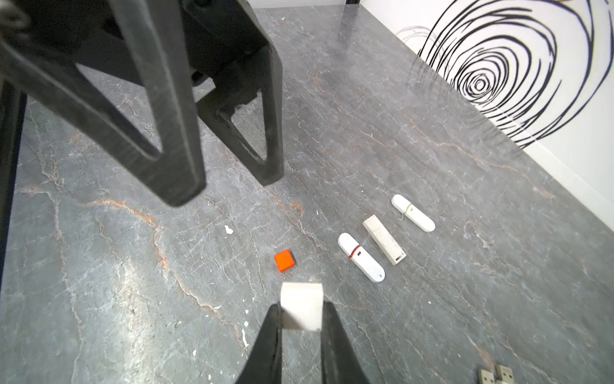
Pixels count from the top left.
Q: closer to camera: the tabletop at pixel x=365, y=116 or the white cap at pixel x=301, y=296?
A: The white cap.
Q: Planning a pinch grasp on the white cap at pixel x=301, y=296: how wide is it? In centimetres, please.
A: 1.8 centimetres.
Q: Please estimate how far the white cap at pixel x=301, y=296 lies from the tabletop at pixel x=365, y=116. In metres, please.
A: 0.342 metres.
